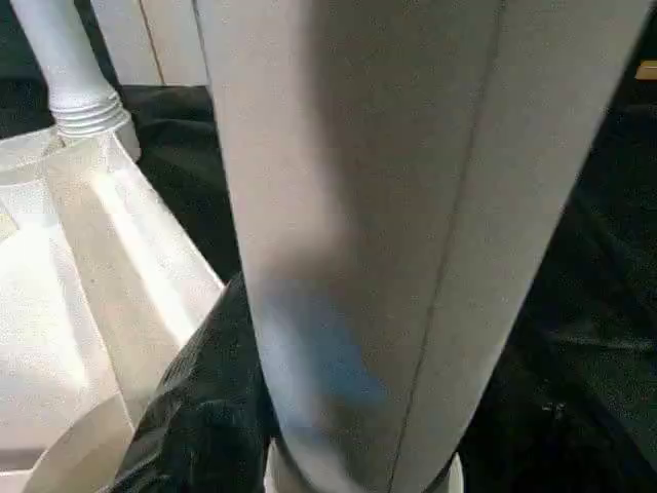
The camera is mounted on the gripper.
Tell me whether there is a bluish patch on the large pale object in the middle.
Yes, there is a bluish patch on its lower part.
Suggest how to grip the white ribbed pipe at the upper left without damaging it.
Gently, from opposite sides
How far back from the lens is the surface at (x=382, y=161)?
~4.5 cm
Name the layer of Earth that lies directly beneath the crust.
The mantle
nearer the camera? the surface at (x=340, y=161) or the surface at (x=264, y=427)
the surface at (x=340, y=161)
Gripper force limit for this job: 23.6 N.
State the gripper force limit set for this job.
23.6 N
The spot at (x=390, y=205): less than 3 cm from camera?
no
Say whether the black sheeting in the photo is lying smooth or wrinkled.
The black sheeting is wrinkled.
